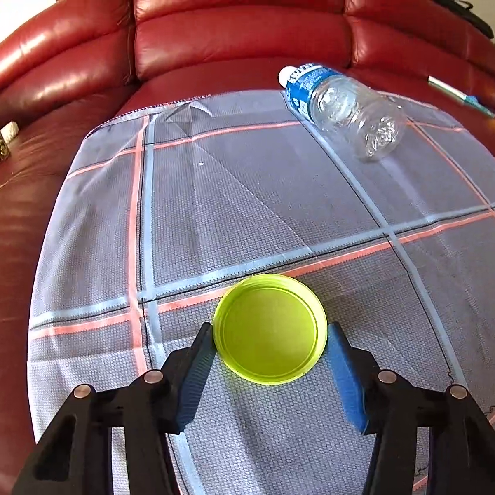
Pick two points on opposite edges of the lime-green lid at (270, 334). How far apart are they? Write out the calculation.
Real size ≈ 5.5 cm
Opposite edges: (265, 274), (275, 384)
Apparent size = √((275 − 265)² + (384 − 274)²) = 110 px
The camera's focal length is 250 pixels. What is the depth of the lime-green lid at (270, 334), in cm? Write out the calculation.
Distance = focal length × real size ÷ apparent size = 250 × 5.5 ÷ 110 = 12.5 cm
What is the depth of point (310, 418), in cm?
10.5
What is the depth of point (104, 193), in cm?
17.1
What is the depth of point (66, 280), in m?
0.13
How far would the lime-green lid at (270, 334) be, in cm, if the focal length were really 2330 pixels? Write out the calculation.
Distance = focal length × real size ÷ apparent size = 2330 × 5.5 ÷ 110 = 116.5 cm
